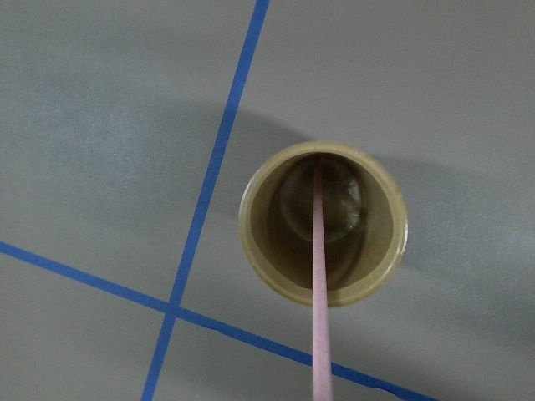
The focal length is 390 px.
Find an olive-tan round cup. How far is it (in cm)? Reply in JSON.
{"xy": [261, 238], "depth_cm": 21.0}
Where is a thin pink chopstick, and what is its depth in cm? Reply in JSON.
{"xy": [318, 276], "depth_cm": 19.6}
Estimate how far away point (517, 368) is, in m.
0.310
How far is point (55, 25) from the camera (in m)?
0.326
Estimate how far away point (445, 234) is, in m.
0.306
